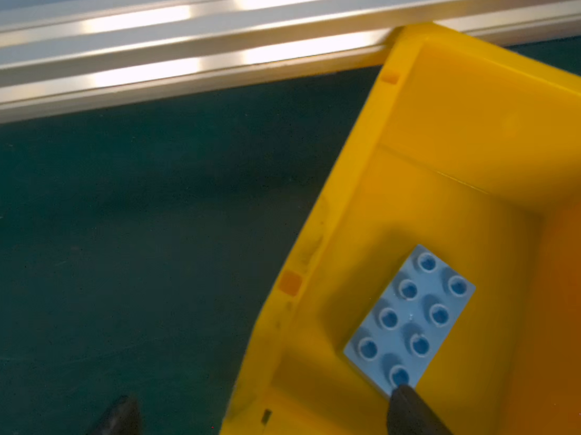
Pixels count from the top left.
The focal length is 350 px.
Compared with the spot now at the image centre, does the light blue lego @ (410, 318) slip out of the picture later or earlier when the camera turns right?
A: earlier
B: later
B
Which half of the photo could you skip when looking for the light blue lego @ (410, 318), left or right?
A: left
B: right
A
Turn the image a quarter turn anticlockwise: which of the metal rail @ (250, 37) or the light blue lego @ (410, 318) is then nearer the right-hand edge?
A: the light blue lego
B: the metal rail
A
